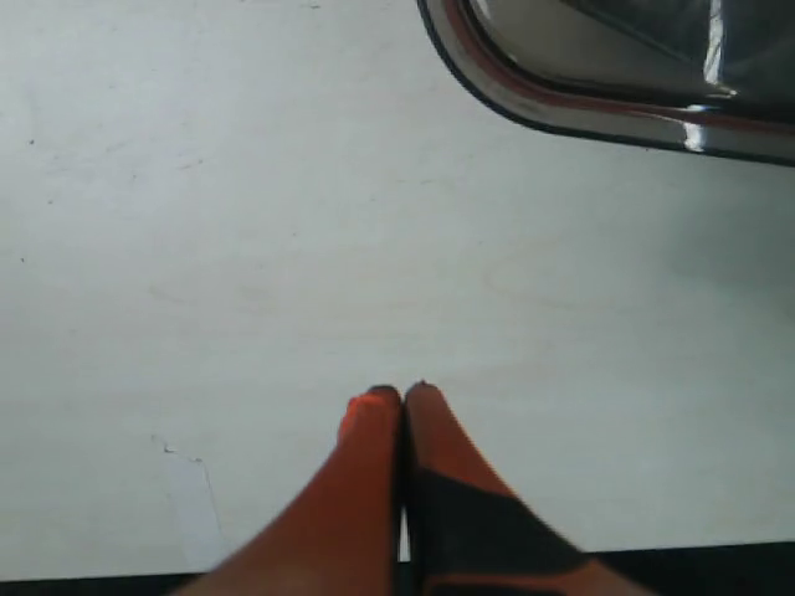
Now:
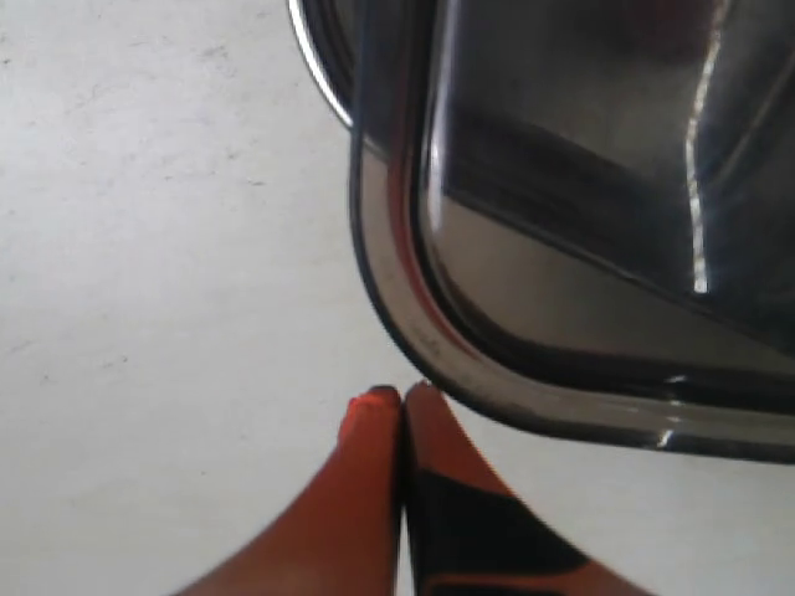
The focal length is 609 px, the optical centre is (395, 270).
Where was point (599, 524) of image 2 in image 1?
[599, 318]
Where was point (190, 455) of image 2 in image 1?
[265, 251]
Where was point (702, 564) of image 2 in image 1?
[685, 354]
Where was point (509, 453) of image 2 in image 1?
[527, 254]
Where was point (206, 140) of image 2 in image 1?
out of view
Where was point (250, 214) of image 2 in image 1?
[322, 36]
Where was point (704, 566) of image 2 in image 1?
[687, 357]
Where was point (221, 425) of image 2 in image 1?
[291, 225]
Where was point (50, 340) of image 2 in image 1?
[155, 146]
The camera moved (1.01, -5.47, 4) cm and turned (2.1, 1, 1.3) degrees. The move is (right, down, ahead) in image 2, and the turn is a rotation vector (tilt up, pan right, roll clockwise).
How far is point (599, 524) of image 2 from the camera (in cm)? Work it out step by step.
Same point in image 1: (599, 318)
Lens distortion: small
Corrected for the turn = (599, 318) rotated by (-2.1, -1, -1.3) degrees = (589, 336)
Disparity in y = 336 - 524 = -188 px
Pixels from centre = 336 - 270 = 66 px
Depth = (focal length * move down - pixels from centre * move ahead) / disparity = (609 * (-5.47) - 66 * 4) / (-188) = (-3331.23 - 264) / (-188) = -3595.23 / (-188) = 19.1 cm
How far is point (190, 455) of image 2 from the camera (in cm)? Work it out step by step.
Same point in image 1: (265, 251)
Lens distortion: small
Corrected for the turn = (265, 251) rotated by (-2.1, -1, -1.3) degrees = (254, 276)
Disparity in y = 276 - 455 = -179 px
Pixels from centre = 276 - 270 = 6 px
Depth = (focal length * move down - pixels from centre * move ahead) / disparity = (609 * (-5.47) - 6 * 4) / (-179) = (-3331.23 - 24) / (-179) = -3355.23 / (-179) = 18.7 cm
